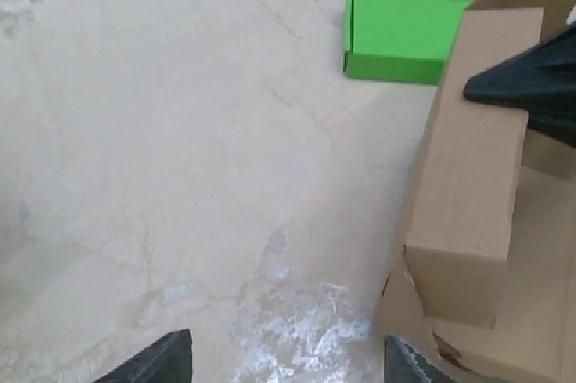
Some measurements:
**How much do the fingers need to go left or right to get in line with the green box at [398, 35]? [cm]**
8.2 to the right

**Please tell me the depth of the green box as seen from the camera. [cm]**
46.5

